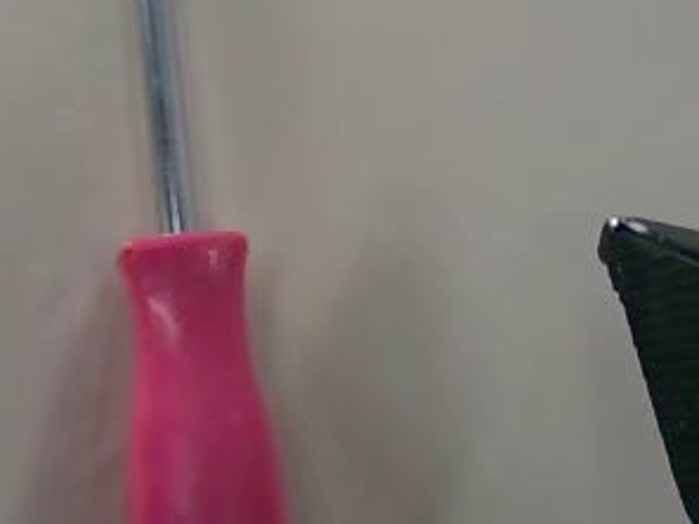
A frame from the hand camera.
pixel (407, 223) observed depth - 14.8 centimetres
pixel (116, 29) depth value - 14.4 centimetres
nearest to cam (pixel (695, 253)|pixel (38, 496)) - pixel (695, 253)
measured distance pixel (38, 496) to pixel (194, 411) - 2.7 centimetres
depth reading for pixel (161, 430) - 11.8 centimetres
